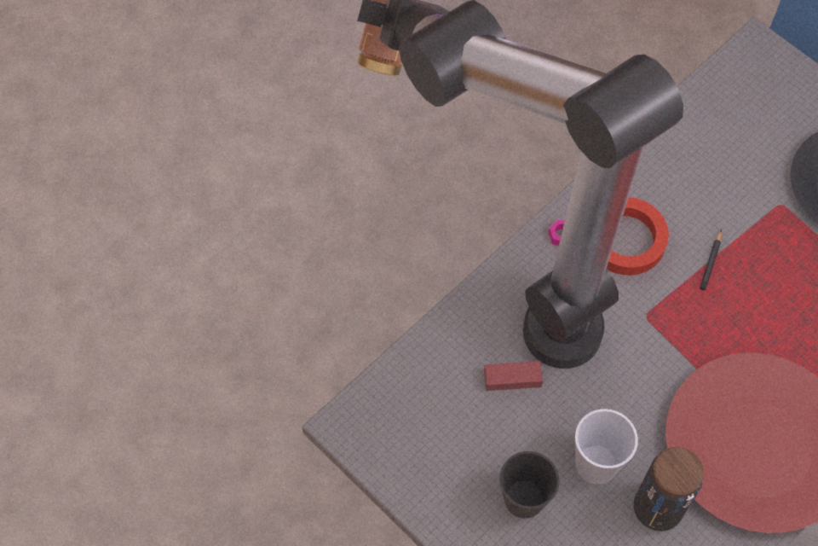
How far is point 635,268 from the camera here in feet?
6.203

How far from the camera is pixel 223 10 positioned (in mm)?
3168

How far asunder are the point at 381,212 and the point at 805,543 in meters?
1.075

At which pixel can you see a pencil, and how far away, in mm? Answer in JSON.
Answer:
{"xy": [711, 262], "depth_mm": 1909}

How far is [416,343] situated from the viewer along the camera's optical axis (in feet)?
6.102

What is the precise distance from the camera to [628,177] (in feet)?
4.761

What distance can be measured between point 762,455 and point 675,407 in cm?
12.6

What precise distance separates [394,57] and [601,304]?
1.322ft

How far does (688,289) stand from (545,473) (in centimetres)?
35.3

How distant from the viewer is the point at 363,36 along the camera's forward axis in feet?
5.693

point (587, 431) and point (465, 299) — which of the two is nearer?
point (587, 431)

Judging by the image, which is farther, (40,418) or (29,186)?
(29,186)

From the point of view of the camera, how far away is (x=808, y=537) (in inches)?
103.16

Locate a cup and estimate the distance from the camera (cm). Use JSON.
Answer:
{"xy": [528, 483], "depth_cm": 176.8}

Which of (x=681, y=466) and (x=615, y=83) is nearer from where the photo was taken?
(x=615, y=83)

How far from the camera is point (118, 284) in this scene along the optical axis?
284.9 centimetres

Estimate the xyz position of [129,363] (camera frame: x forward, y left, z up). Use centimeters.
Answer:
(276.9, 55.7, -18.1)

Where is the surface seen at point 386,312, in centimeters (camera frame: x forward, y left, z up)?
(282.6, 4.6, -8.1)

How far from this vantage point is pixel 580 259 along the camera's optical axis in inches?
63.45
